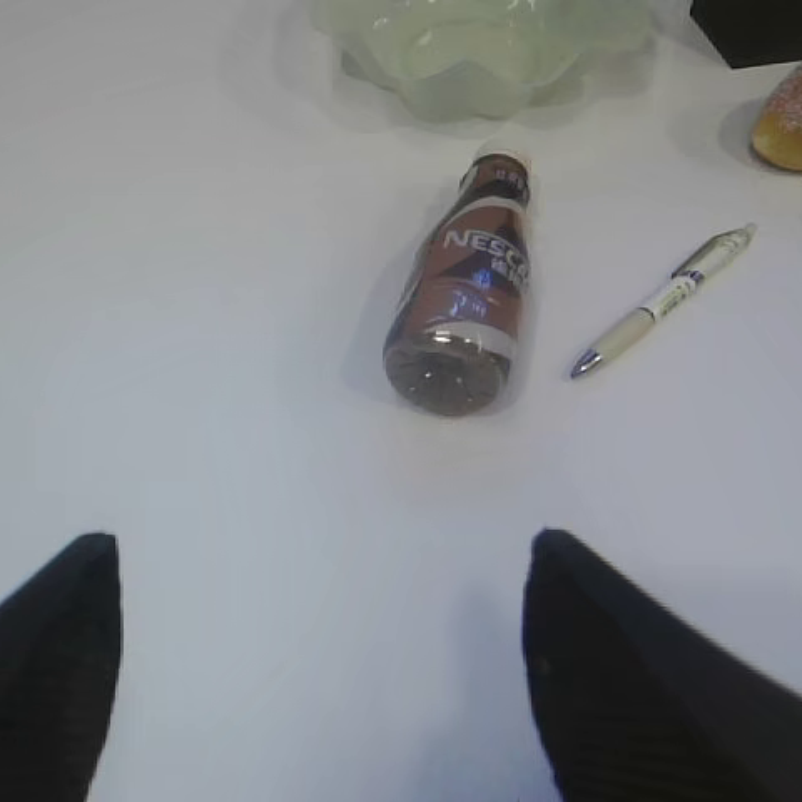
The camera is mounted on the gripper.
A gripper closing on the coffee at pixel column 461, row 284 needs an opening of about 0.05 metres.
The coffee at pixel column 461, row 284 appears at a camera distance of 0.37 metres.
